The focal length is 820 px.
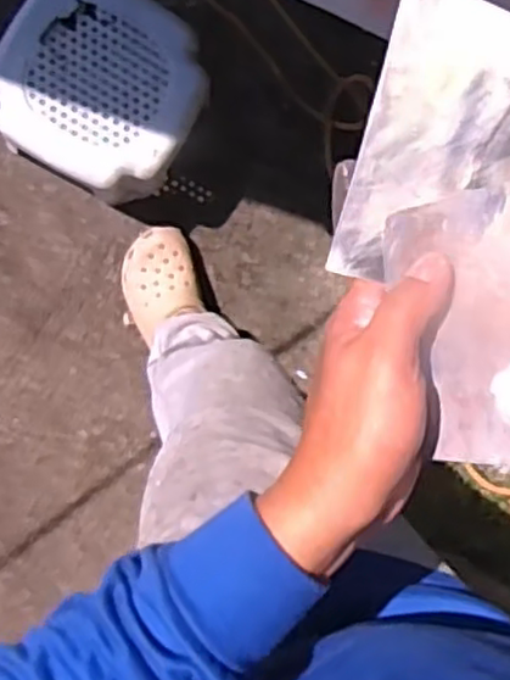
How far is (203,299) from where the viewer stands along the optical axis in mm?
1362

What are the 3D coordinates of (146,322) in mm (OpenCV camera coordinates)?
(-167, -29, 1294)

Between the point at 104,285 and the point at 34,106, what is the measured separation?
1.050 feet

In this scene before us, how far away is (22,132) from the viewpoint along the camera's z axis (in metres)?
1.139

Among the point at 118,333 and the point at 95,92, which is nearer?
the point at 95,92

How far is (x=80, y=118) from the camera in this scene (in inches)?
45.14

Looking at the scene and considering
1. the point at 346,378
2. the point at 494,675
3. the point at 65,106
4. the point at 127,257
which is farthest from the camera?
the point at 127,257

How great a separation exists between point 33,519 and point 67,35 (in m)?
0.759

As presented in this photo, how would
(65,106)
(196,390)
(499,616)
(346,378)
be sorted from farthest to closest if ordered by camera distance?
(65,106) → (196,390) → (499,616) → (346,378)

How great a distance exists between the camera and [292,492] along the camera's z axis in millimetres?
369

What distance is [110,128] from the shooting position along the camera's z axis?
1.158 metres

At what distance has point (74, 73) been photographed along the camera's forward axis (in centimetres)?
113.5

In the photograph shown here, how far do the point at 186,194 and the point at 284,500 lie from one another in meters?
1.042

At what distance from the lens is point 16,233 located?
1.315 m

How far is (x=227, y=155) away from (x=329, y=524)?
1.077m

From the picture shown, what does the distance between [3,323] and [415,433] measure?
1094 millimetres

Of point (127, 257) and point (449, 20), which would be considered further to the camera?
point (127, 257)

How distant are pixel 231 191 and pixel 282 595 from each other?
106.9 cm

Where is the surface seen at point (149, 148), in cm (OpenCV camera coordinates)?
(-15.0, -27.4, 116.6)

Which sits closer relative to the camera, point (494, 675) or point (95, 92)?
point (494, 675)

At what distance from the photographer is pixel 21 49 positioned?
1115 millimetres

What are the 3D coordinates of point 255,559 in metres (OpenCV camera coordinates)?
(0.001, 0.093, 0.360)

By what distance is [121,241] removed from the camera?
1344mm
